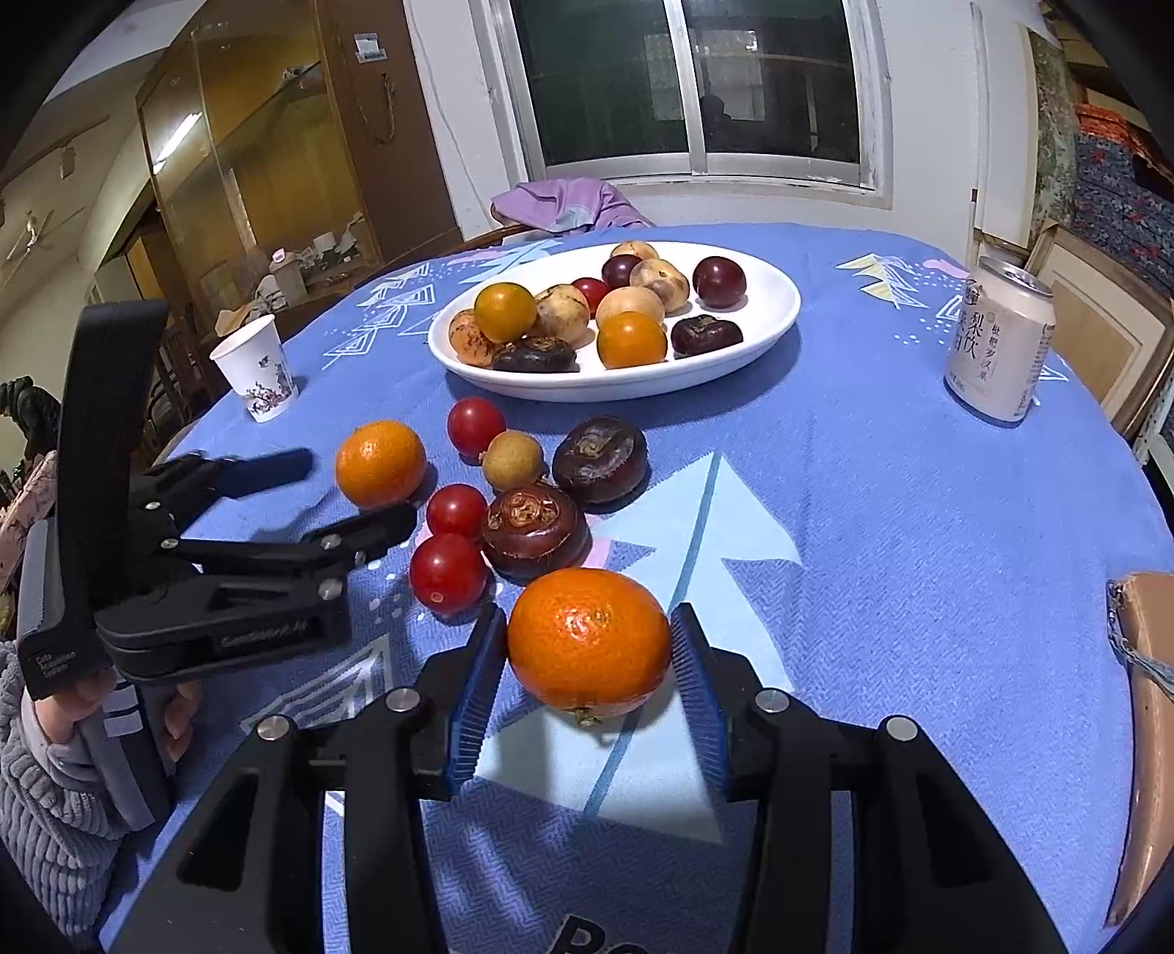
<question>How far is the paper cup at (250, 356) from where the picture was taken (cm)? Digits only.</question>
<answer>29.3</answer>
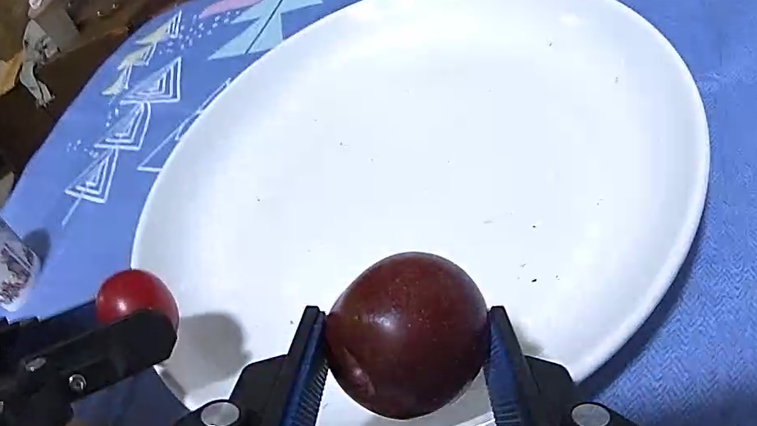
<question>How far is the brown fruit at (403, 331) from where the picture was taken (cm)? Digits only.</question>
<answer>9.9</answer>
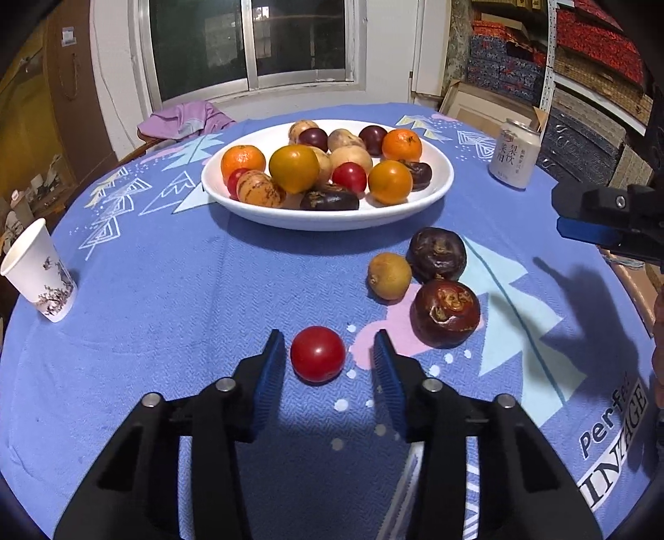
<question>How far is the red tomato at (231, 179) from where the picture was taken (cm)? Digits only.</question>
<answer>20.4</answer>
